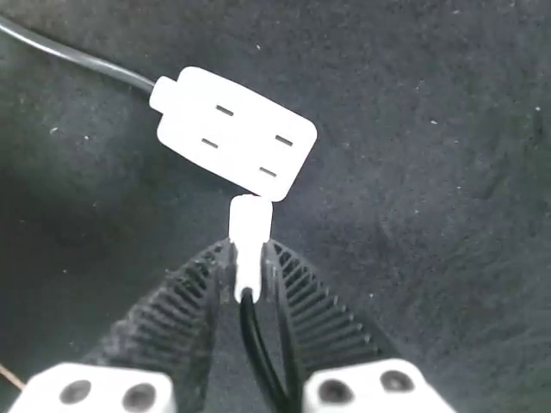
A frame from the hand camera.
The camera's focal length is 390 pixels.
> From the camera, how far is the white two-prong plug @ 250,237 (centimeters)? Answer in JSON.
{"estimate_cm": 13.3}
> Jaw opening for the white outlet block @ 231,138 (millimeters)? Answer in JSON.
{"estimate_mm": 30}
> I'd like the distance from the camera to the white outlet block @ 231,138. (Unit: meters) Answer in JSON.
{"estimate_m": 0.131}
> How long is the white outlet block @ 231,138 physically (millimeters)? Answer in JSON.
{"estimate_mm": 58}
